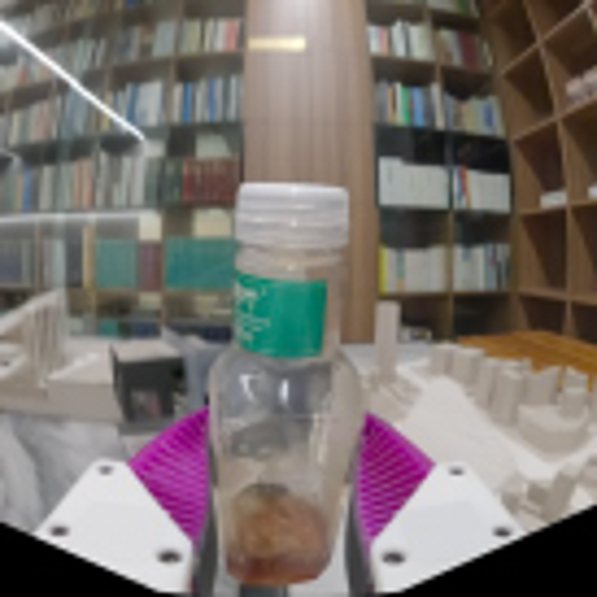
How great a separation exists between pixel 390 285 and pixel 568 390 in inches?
63.67

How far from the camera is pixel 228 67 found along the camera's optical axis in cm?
204.3

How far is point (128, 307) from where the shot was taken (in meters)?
2.10

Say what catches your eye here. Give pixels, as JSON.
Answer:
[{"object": "clear plastic bottle", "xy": [281, 385]}]

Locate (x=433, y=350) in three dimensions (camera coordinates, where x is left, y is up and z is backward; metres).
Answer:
(-0.372, -0.149, -1.001)

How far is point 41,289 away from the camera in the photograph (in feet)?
6.75

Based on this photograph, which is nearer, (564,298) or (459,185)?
(564,298)

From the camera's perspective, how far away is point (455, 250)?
85.30 inches

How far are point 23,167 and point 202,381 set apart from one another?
245.2 cm

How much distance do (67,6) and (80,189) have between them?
1582mm

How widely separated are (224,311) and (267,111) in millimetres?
1178

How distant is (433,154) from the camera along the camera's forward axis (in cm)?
231.2

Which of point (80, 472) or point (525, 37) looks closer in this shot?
point (80, 472)

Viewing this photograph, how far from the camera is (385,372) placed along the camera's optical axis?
977mm

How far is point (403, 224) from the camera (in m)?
2.32

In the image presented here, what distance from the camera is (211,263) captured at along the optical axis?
207.5 centimetres

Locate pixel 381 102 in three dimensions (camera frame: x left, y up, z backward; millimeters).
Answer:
(-510, 1155, -2025)

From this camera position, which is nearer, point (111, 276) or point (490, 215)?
point (111, 276)
